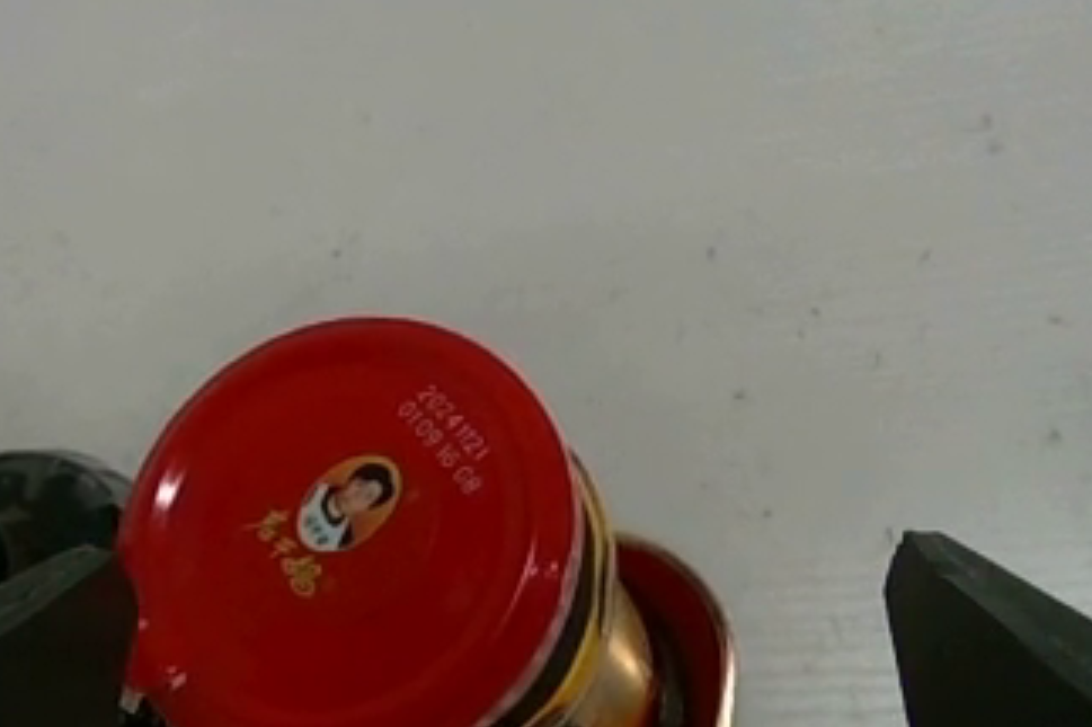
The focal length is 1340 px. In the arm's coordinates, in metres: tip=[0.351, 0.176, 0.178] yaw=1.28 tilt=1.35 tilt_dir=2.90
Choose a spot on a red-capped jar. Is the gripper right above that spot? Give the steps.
Red-capped jar: at (349, 559)
Going straight down, the gripper lands at: (555, 633)
Gap right in the image ≈ -0.026 m
Gap up in the image ≈ 0.011 m
Image right, in the arm's axes = (cos(yaw), sin(yaw)) = (cos(1.28), sin(1.28)) = (0.287, 0.958)
Image up, in the arm's axes = (-sin(yaw), cos(yaw)) = (-0.958, 0.287)
Move = gap right × image right + gap up × image up = -0.026 × (0.287, 0.958) + 0.011 × (-0.958, 0.287) = (-0.018, -0.022) m
New position = tip + move = (0.351, 0.176) + (-0.018, -0.022) = (0.333, 0.154) m
Length of the move = √((-0.018)² + (-0.022)²) = 0.028 m
Lined up (within 0.02 m)? 0.028 ≥ 0.02, so no
